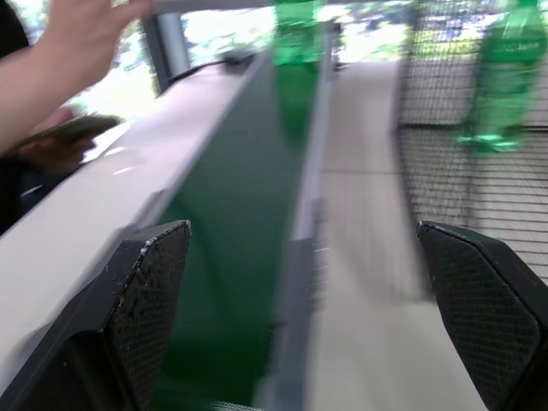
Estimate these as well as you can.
The image puts the point at [315, 229] at a depth of eighteen centimetres.
Taking depth into account, the point at [461, 265] and the point at [288, 313] are eight centimetres apart.
The point at [461, 265] is at a depth of eight centimetres.
The point at [401, 119] lies at roughly forty centimetres from the camera.
Of the point at [288, 313] and the point at [538, 61], the one farther from the camera is the point at [538, 61].
